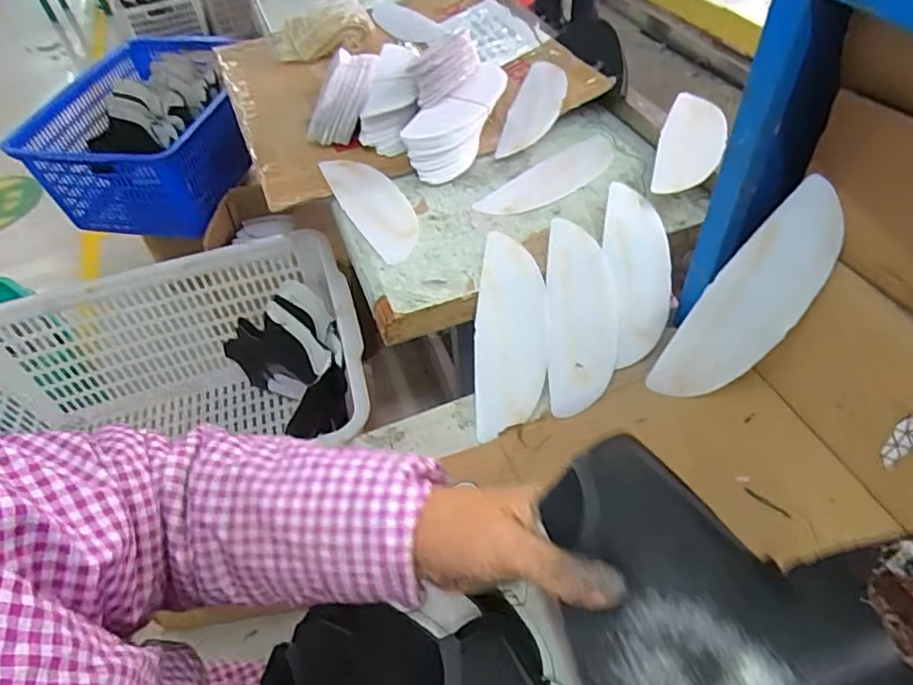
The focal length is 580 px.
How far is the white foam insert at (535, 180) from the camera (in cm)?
71.2
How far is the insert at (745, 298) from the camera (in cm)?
50.8
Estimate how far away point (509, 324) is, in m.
0.57
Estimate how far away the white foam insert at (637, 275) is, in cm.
61.7
